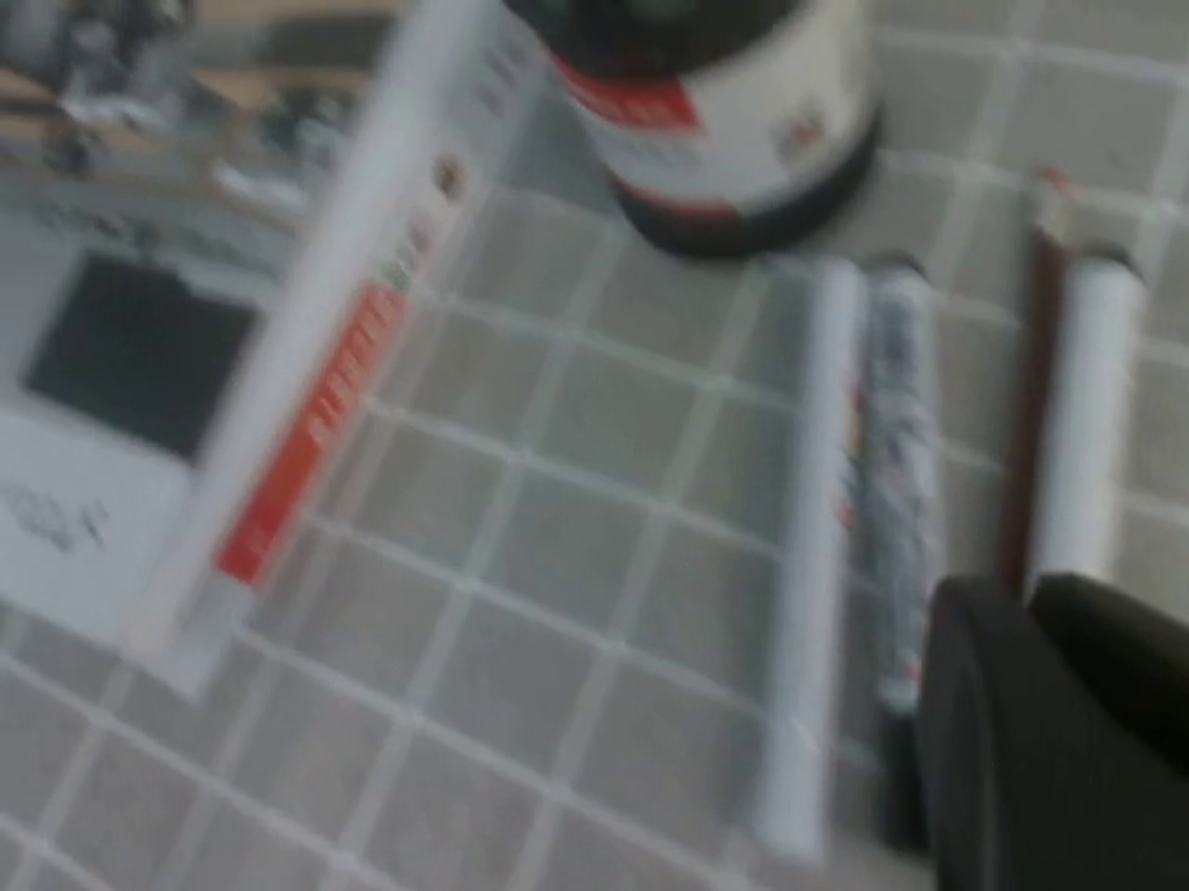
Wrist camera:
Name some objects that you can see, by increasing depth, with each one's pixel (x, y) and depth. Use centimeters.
white marker: [794, 782]; 25.9 cm
white marker: [1084, 444]; 26.5 cm
black bottle: [721, 129]; 28.7 cm
brown pencil: [1048, 253]; 29.4 cm
white box: [123, 541]; 31.8 cm

